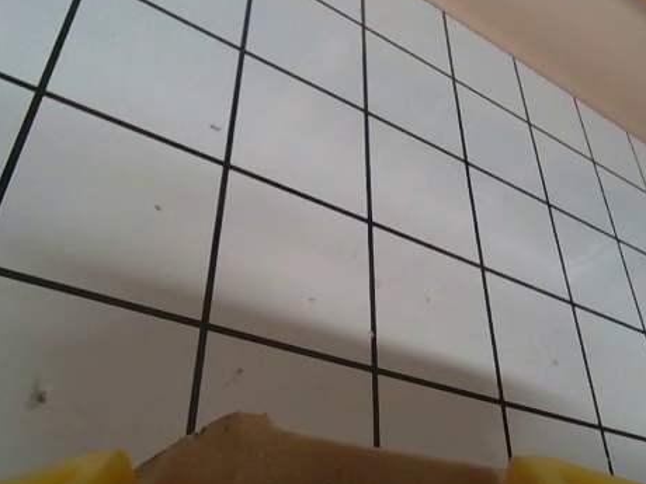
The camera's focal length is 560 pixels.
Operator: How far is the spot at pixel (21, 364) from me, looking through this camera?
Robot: I'd estimate 8.2 in.
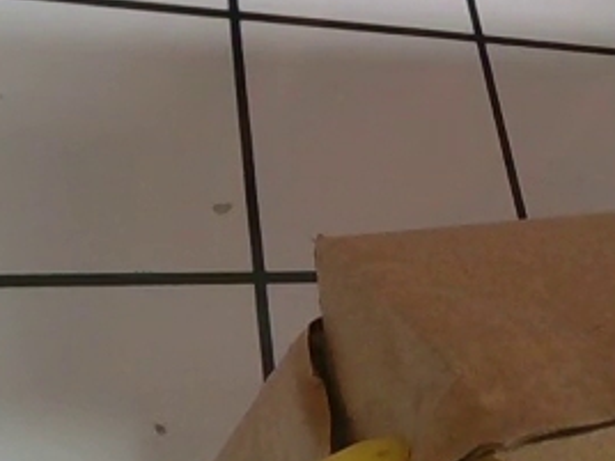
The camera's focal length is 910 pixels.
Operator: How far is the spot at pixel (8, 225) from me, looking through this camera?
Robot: I'd estimate 10.6 in.
